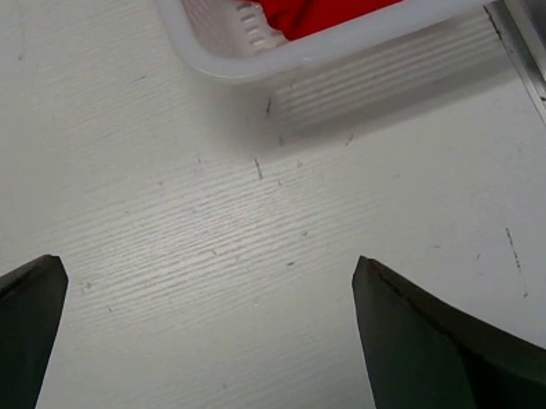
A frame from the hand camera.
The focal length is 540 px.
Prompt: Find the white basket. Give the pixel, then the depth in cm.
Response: (x=341, y=46), 27.8 centimetres

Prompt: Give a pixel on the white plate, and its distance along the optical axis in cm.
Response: no white plate in view

